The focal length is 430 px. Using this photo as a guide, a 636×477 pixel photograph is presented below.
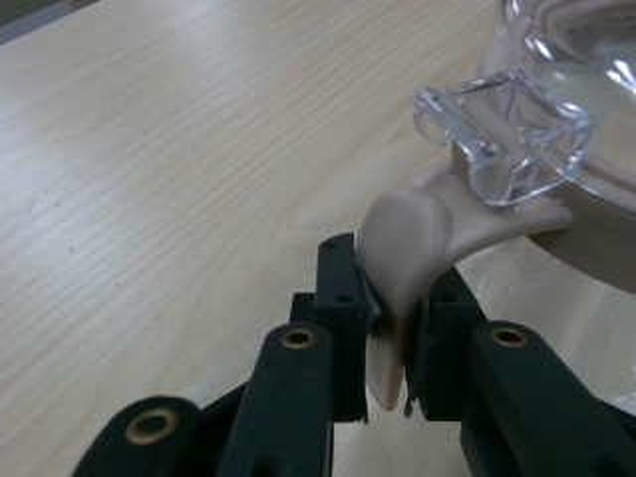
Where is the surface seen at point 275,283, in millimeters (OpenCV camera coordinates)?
(-17, 18, 172)

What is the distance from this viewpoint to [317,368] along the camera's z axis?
64mm

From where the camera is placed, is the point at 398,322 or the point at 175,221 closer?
the point at 398,322

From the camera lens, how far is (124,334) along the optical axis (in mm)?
166

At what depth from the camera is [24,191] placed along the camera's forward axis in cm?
22.8

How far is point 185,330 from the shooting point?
16.4 cm

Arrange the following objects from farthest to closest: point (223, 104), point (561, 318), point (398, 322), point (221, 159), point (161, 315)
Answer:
point (223, 104)
point (221, 159)
point (161, 315)
point (561, 318)
point (398, 322)

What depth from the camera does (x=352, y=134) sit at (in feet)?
0.73

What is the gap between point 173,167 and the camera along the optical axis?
0.740ft

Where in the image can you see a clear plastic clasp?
(505, 136)

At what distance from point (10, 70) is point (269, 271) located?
0.931 feet

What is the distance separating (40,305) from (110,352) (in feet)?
0.14

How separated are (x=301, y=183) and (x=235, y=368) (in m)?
0.09

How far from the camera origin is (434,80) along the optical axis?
24.4cm

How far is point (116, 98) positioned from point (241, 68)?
81mm

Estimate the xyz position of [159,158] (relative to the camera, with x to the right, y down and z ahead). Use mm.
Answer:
(-83, -43, 232)

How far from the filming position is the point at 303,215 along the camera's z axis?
0.632 ft

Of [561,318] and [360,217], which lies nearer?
[561,318]
